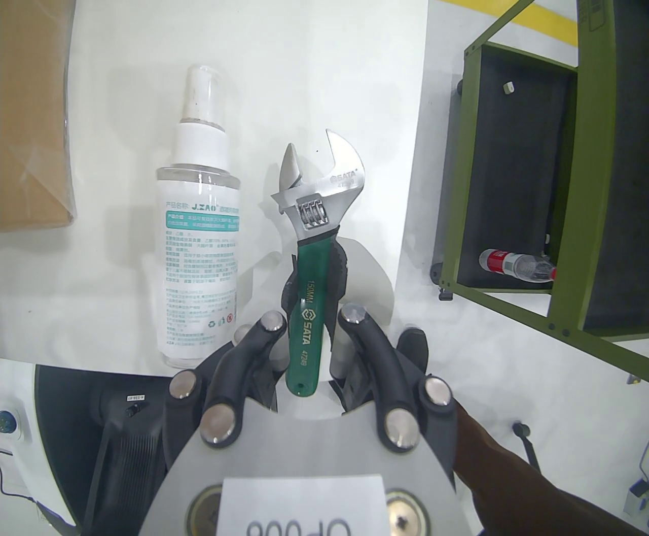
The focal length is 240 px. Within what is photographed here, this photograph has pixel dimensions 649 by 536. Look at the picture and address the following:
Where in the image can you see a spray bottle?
[200,243]

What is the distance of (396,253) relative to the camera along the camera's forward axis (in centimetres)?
15.6

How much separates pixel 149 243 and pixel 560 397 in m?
1.561

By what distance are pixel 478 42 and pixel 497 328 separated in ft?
2.988

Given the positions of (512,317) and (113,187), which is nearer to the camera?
(113,187)

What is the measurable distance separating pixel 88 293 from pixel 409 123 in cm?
22.5

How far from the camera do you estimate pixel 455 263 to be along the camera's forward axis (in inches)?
26.46

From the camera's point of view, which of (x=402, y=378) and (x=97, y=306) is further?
(x=97, y=306)

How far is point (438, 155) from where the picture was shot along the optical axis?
30.20 inches

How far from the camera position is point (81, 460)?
480mm

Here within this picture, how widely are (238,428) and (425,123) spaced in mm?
915

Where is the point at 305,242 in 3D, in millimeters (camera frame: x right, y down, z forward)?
(-5, -8, 119)

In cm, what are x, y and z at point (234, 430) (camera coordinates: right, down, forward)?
(-1.9, 4.0, 5.6)

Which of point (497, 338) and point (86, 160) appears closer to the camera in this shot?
point (86, 160)

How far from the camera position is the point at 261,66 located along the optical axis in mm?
134

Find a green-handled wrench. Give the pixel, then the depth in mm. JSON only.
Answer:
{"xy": [315, 239], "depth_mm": 119}

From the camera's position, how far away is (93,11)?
122mm

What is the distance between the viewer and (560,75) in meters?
0.660

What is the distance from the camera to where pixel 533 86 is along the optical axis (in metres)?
0.654
